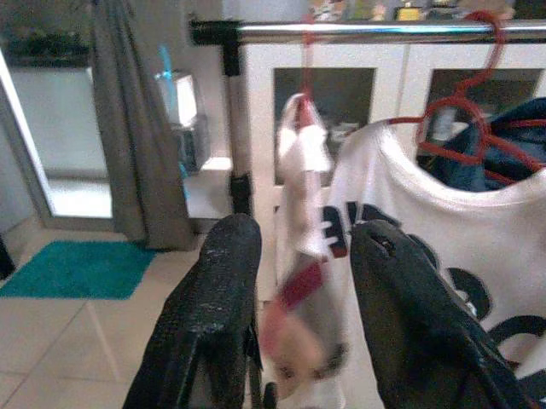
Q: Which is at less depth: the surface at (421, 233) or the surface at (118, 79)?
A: The closer one is the surface at (421, 233).
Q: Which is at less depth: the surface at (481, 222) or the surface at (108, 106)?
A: The closer one is the surface at (481, 222).
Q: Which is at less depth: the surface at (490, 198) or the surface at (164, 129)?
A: The closer one is the surface at (490, 198).
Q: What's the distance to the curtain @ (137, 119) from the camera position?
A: 1072 mm from the camera.
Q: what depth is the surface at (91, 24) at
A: 992 mm, roughly.
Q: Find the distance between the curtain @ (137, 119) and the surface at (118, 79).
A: The distance is about 125 mm.
